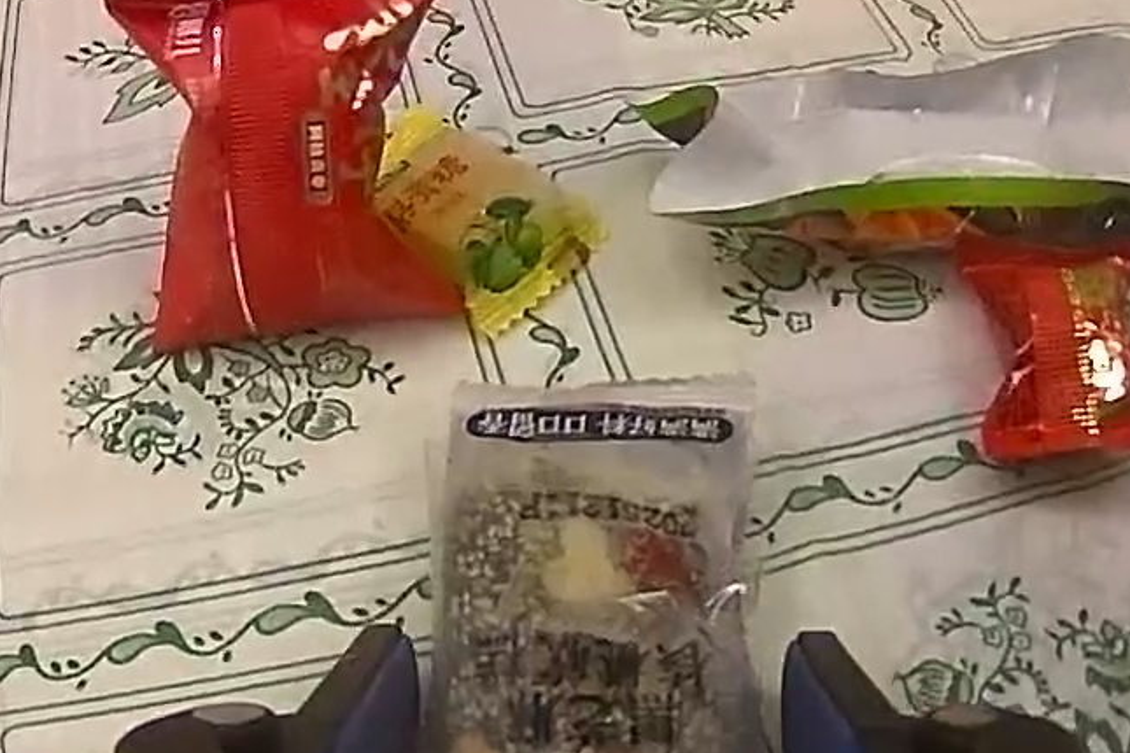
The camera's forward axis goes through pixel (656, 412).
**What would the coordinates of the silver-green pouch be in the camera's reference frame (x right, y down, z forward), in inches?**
(2.0, -1.2, 8.2)

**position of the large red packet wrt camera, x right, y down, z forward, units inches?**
(-1.8, -1.0, 7.0)

